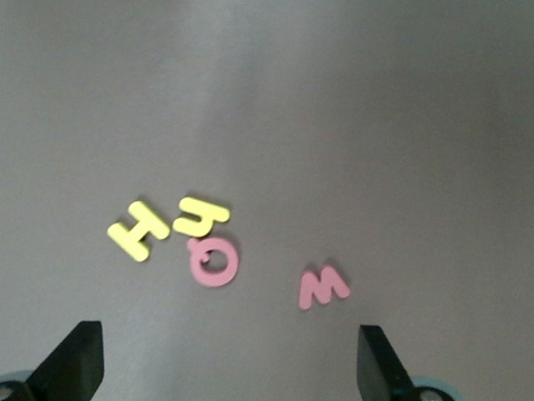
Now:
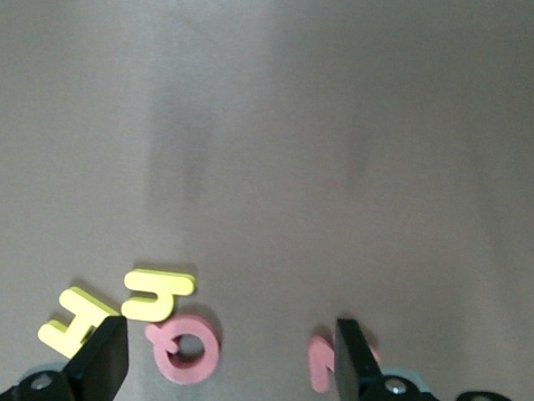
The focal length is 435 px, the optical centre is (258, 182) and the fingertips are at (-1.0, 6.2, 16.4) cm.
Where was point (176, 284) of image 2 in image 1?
[217, 212]
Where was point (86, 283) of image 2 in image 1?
[150, 200]
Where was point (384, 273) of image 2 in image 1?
[365, 233]
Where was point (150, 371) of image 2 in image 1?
[184, 273]
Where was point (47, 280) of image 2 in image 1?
[120, 194]
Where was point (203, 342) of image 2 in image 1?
[227, 258]
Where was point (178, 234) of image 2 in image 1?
[221, 179]
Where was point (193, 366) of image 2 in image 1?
[217, 274]
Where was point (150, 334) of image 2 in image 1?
[190, 245]
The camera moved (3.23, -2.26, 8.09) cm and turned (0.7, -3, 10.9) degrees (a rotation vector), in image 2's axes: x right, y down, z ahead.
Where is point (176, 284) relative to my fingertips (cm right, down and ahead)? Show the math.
Same point in image 1: (217, 212)
Lens distortion: small
With the camera's turn undone = (217, 212) rotated by (-0.7, 3, -10.9) degrees = (247, 222)
Shift in x = 247 - 176 = 71 px
Pixels from centre = 247 - 258 = -11 px
Depth = (focal length · move right - pixels from centre · move ahead) / shift = (435 · 3.23 - (-11) · 8.09) / 71 = (1405.05 - (-88.99)) / 71 = 1494.04 / 71 = 21.0 cm
Right of the camera = (x - centre x) · depth / focal length = (176 - 258) · 21.0 / 435 = -4.0 cm
Down from the camera = (y - centre y) · depth / focal length = (284 - 182) · 21.0 / 435 = 4.9 cm
Offset = (right, down, depth) - fingertips = (-4.0, 4.9, 21.0) - (-1.0, 6.2, 16.4) = (-3.0, -1.3, 4.6) cm
If I closed now, would that point be between the fingertips? no
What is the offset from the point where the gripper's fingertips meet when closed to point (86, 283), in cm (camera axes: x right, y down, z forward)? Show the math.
Same point in image 1: (150, 200)
Lens distortion: small
With the camera's turn undone = (150, 200) rotated by (-0.7, 3, -10.9) degrees = (179, 223)
Shift in x = 179 - 86 = 93 px
Pixels from centre = 179 - 258 = -79 px
Depth = (focal length · move right - pixels from centre · move ahead) / shift = (435 · 3.23 - (-79) · 8.09) / 93 = (1405.05 - (-639.11)) / 93 = 2044.16 / 93 = 22.0 cm
Right of the camera = (x - centre x) · depth / focal length = (86 - 258) · 22.0 / 435 = -8.7 cm
Down from the camera = (y - centre y) · depth / focal length = (283 - 182) · 22.0 / 435 = 5.1 cm
Offset = (right, down, depth) - fingertips = (-8.7, 5.1, 22.0) - (-1.0, 6.2, 16.4) = (-7.7, -1.1, 5.6) cm
If I closed now, would that point be between the fingertips? no
